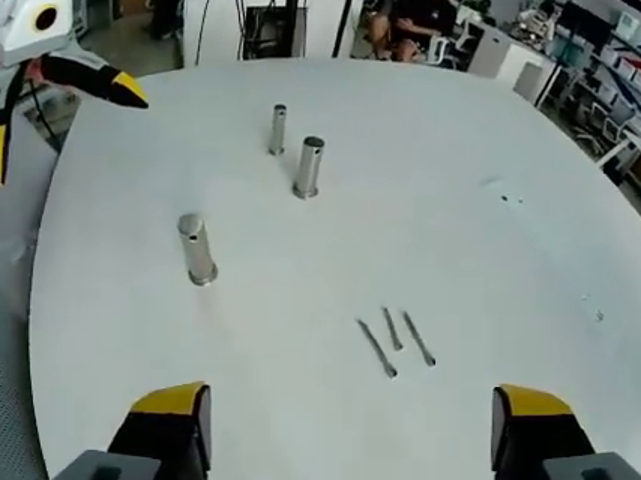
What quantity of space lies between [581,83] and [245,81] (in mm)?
5435

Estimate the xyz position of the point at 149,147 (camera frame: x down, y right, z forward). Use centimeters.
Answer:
(-11.7, -21.6, 34.9)

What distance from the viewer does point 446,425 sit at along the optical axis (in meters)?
0.202

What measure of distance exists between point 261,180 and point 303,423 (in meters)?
0.244

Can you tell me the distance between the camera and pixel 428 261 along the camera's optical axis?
0.303m

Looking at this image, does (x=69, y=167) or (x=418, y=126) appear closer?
(x=69, y=167)

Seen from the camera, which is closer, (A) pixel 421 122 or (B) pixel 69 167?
(B) pixel 69 167

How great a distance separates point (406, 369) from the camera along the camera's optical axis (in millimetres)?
229

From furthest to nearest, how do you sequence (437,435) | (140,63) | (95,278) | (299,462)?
(140,63) → (95,278) → (437,435) → (299,462)

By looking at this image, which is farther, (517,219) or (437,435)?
(517,219)

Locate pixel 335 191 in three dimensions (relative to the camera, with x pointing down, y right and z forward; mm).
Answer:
(-53, 16, 344)

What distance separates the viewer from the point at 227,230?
0.288 meters

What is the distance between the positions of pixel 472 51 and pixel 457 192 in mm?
3578

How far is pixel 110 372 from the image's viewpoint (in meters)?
0.186

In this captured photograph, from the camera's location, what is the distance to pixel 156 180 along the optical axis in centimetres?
31.5

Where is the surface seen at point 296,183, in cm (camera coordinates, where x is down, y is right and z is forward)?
(-5.8, -2.5, 32.6)

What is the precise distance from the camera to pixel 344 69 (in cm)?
59.5

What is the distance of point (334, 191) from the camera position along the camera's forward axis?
1.127 feet

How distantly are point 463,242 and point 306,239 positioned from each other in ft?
0.571

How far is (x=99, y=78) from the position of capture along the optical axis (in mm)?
217

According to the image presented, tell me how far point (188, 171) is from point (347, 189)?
0.180 m

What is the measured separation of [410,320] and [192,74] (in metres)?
0.544

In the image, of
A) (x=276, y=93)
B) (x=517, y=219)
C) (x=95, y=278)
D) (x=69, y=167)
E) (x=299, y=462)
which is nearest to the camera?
(x=299, y=462)
